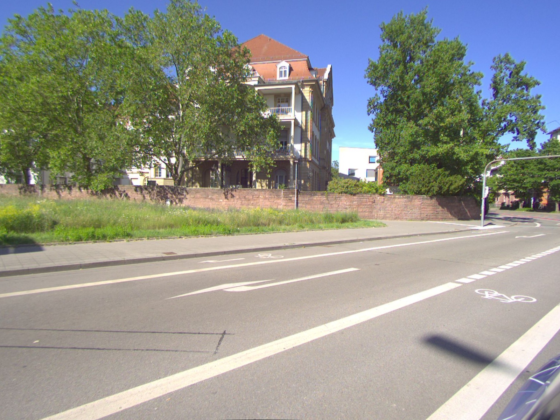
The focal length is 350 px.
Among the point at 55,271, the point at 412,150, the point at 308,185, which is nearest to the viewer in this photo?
the point at 55,271

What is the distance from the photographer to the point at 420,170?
110ft

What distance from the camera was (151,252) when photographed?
9476 mm

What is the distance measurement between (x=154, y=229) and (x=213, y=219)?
3144 millimetres

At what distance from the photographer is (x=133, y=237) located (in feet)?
37.7

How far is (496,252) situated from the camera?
12180 mm

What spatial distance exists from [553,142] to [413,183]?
212 feet

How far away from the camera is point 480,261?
32.7 ft

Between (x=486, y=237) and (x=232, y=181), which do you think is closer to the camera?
(x=486, y=237)

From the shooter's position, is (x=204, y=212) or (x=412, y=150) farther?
(x=412, y=150)

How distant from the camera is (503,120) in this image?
107 ft

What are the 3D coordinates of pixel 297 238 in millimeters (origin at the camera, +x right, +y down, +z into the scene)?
(689, 1099, 13849)

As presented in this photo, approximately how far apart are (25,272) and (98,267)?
1.43 meters

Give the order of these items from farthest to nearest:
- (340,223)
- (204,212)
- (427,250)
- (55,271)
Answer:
(340,223) > (204,212) > (427,250) > (55,271)

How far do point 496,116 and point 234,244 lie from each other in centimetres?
3454

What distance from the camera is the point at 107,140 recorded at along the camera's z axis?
28.6 m

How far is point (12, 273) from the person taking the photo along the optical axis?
6.88m

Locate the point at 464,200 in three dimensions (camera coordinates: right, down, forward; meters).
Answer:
(18.37, -0.90, 35.68)

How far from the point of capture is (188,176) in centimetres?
4566

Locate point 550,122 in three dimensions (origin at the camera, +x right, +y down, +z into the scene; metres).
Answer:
(22.46, -7.03, 30.08)

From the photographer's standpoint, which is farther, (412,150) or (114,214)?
(412,150)

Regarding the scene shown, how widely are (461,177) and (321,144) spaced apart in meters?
24.4

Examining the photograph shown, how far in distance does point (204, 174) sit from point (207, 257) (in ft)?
121
